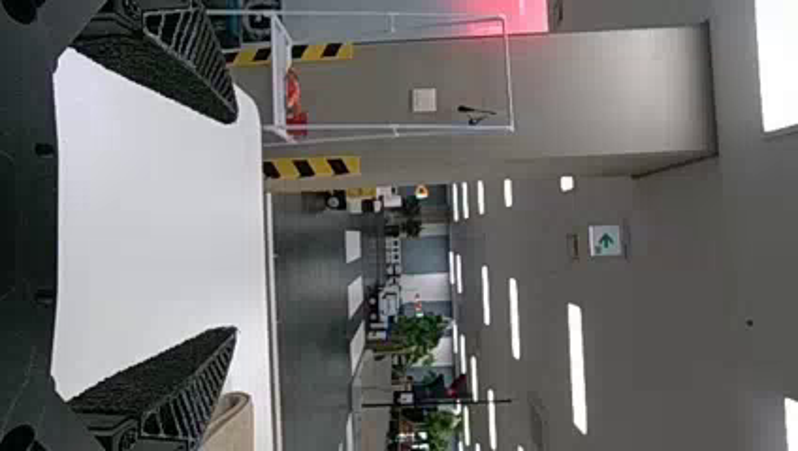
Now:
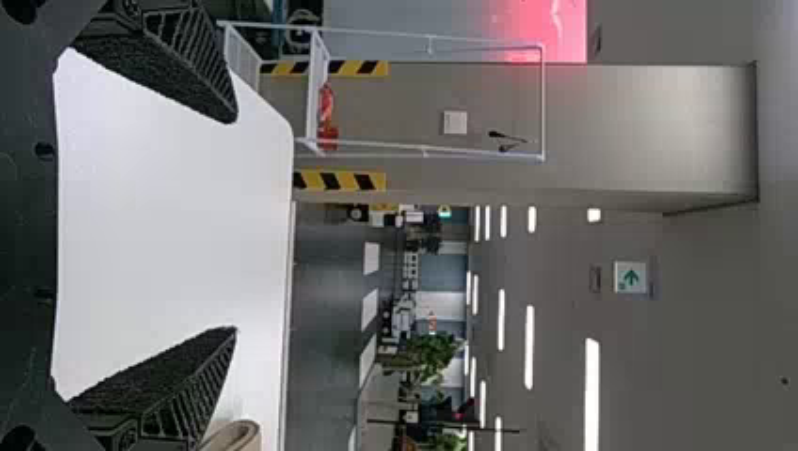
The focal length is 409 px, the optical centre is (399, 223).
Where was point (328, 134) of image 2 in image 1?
[297, 120]
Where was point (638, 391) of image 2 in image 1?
[620, 349]
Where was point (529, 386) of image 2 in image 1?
[517, 356]
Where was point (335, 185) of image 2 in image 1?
[309, 171]
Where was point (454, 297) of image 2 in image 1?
[438, 278]
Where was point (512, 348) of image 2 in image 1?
[498, 322]
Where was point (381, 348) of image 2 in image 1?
[370, 334]
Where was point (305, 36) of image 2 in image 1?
[265, 22]
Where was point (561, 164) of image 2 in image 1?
[531, 133]
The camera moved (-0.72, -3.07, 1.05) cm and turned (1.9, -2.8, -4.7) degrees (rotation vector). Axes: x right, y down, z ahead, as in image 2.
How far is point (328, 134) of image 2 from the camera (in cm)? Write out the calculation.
In image 1: (297, 120)
Lens distortion: small
With the camera's turn undone = (297, 120) rotated by (-1.9, 2.8, 4.7) degrees = (327, 128)
Disparity in y = 128 - 134 = -6 px, too small to triangulate
Estimated depth ~ 210.0 cm
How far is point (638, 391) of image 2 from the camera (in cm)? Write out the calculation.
In image 1: (620, 349)
Lens distortion: small
With the camera's turn undone = (620, 349) rotated by (-1.9, 2.8, 4.7) degrees = (637, 387)
Disparity in y = 387 - 391 = -4 px, too small to triangulate
Estimated depth ~ 310.3 cm
